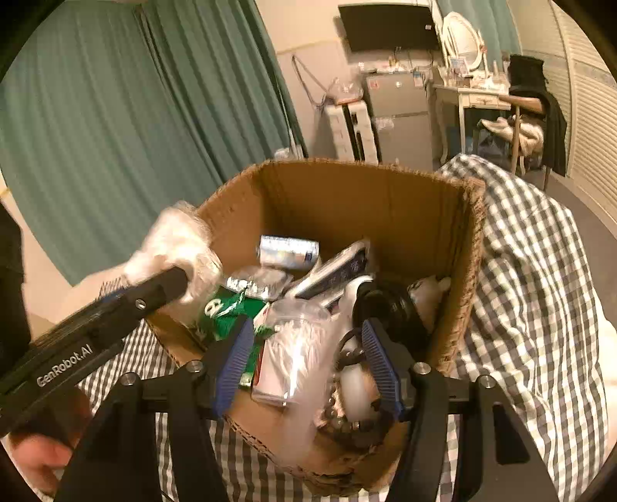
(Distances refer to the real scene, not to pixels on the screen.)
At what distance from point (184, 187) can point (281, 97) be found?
3.481 ft

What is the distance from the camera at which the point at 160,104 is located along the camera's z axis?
132.6 cm

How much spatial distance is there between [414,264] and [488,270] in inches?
3.50

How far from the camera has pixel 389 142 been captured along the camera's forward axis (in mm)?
1397

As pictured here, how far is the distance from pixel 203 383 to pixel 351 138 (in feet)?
5.291

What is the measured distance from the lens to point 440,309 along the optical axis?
21.0 centimetres

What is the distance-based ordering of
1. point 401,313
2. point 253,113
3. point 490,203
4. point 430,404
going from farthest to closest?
point 253,113, point 490,203, point 401,313, point 430,404

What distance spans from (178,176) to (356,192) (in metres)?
1.825

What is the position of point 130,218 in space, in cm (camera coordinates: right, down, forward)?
(-100.7, -22.8, 106.5)

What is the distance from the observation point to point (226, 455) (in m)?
0.197

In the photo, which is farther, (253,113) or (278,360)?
(253,113)

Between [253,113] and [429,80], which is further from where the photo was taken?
[253,113]

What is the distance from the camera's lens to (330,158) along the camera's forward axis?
6.122 ft

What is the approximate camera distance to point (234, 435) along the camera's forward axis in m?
0.216

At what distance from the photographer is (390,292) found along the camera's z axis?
0.184m

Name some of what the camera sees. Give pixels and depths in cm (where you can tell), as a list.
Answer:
- green packet (228,309)
- can (289,251): 29.4 cm
- open cardboard box (458,247)

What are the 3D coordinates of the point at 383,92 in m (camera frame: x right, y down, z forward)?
(0.478, -1.054, 1.182)

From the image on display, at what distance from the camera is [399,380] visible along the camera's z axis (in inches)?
2.83
